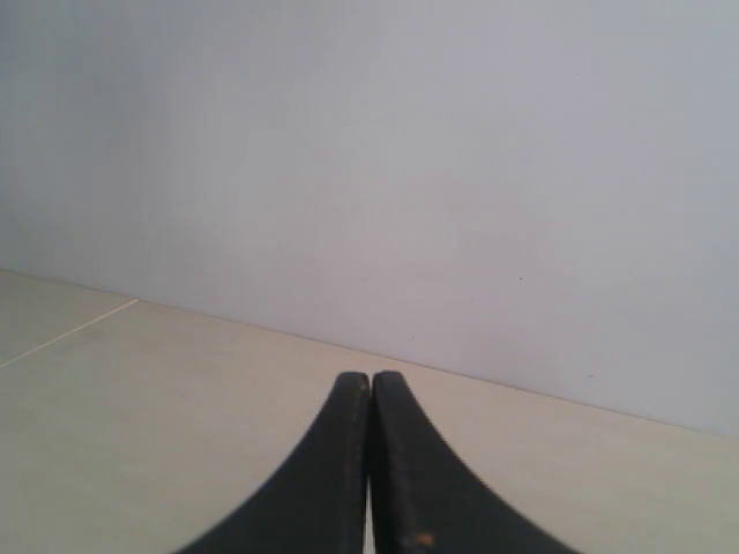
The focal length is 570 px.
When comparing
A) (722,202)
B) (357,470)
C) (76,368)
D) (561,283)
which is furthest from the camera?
(76,368)

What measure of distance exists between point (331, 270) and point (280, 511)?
715 millimetres

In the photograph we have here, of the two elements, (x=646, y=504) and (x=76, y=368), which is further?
(x=76, y=368)

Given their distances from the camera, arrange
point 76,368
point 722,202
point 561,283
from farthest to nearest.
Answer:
point 76,368 → point 561,283 → point 722,202

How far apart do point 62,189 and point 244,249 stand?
357 millimetres

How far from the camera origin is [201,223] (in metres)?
0.850

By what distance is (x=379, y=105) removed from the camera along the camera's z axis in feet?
2.150

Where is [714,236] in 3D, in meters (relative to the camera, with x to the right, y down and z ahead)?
(0.343, -0.018, 0.569)

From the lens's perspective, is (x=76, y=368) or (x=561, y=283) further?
(x=76, y=368)

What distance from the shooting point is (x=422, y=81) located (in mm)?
623

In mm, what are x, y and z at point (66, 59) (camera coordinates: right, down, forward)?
(-432, -279, 824)

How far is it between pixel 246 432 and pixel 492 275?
0.339 meters

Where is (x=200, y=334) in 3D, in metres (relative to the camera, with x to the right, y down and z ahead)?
(-0.252, 0.120, 0.857)

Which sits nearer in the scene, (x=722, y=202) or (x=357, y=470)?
(x=357, y=470)

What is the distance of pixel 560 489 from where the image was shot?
0.588 meters

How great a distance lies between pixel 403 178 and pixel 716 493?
0.463 meters

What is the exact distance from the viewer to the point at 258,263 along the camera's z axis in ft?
2.743

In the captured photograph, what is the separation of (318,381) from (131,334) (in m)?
0.326

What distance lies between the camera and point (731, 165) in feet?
1.763

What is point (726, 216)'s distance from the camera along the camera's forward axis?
0.557 m

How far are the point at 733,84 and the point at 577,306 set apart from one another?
272 millimetres

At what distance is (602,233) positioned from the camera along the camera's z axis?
613 mm

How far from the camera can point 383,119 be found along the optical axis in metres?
0.660
